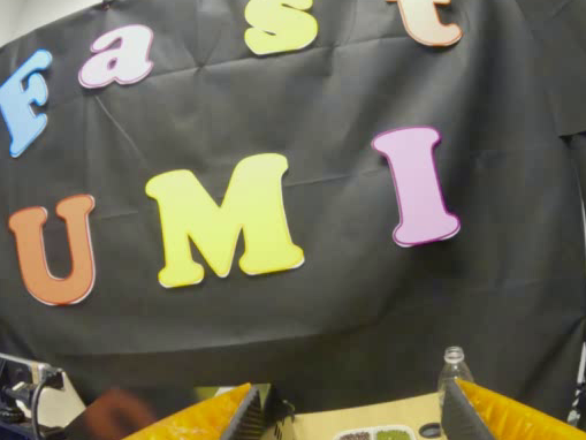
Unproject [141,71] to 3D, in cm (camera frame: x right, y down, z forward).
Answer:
(-42.7, -45.7, 86.5)

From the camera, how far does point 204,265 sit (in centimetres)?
85.6

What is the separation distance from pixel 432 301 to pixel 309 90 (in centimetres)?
66.0

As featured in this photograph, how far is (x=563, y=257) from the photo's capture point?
760mm

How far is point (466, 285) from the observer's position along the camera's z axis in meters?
0.802

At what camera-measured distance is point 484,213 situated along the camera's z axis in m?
0.816

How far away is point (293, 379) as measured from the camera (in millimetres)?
798

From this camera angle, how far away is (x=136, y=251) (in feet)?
2.758

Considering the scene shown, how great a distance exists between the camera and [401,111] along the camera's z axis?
848 millimetres

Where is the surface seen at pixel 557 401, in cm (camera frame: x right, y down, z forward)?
(77.6, 61.7, 75.4)

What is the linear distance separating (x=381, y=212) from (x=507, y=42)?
0.701 metres

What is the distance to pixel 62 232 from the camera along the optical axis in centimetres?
84.0

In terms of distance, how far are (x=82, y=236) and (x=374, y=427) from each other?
2.786 feet

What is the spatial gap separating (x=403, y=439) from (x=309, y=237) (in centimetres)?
53.2

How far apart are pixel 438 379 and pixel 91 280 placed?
92.6 cm

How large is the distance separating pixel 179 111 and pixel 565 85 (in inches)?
40.00

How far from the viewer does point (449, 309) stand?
80.0 cm

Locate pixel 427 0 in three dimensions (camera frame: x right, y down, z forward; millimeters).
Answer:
(367, -757, 856)
